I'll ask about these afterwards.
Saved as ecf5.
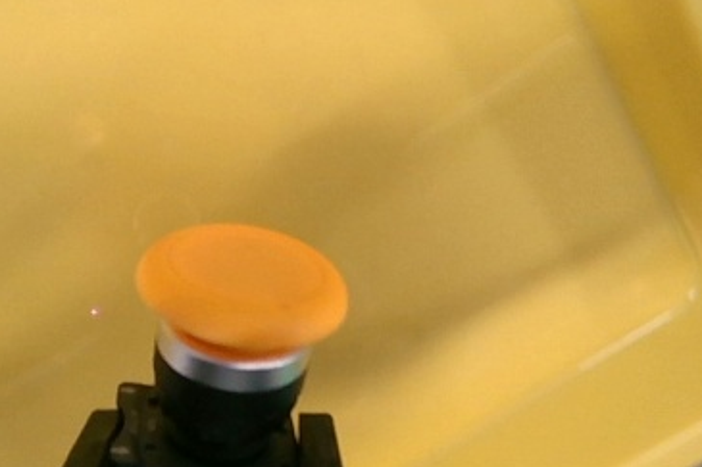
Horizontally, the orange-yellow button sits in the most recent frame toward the left.
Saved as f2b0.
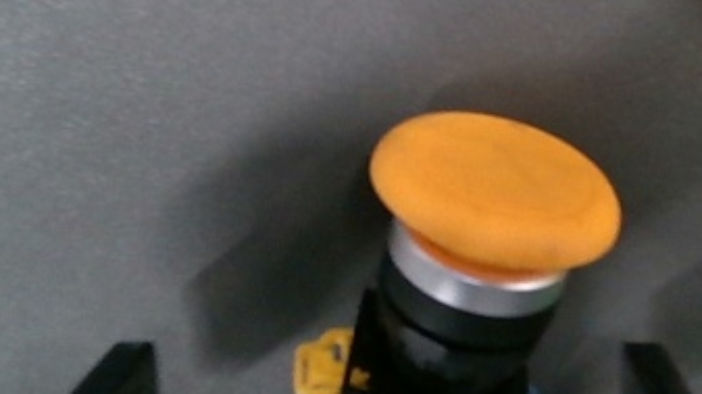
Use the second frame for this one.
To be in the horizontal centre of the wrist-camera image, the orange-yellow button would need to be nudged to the left.
